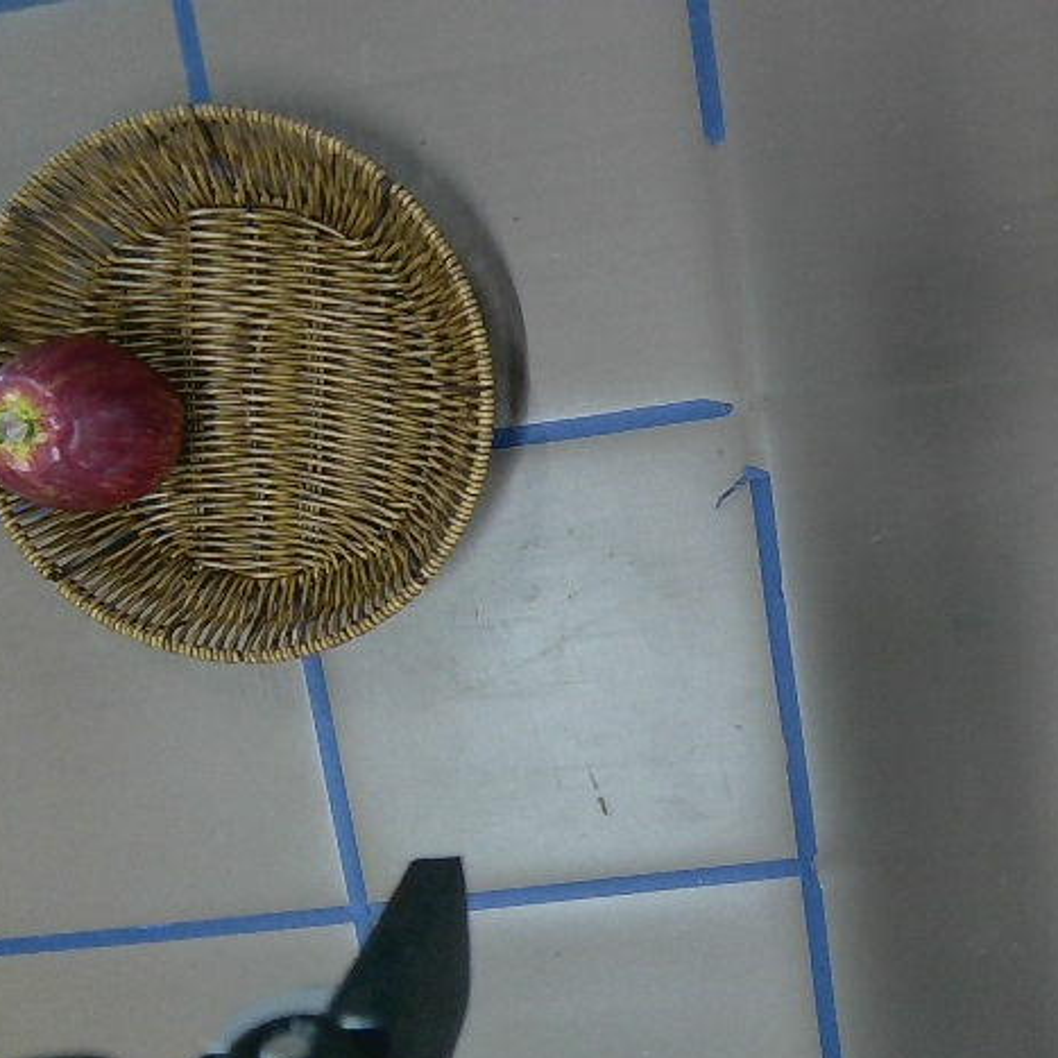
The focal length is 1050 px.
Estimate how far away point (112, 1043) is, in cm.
55.8
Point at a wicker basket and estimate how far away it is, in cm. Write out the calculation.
Location: (223, 239)
Edge pixels: (226, 107), (226, 660)
Apparent span = 660 - 107 = 553 px
Actual span ~ 24.8 cm
Distance = focal length * actual span / apparent span = 1050 * 24.8 / 553 = 47.1 cm
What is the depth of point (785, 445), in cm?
49.9
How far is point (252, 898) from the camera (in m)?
0.54
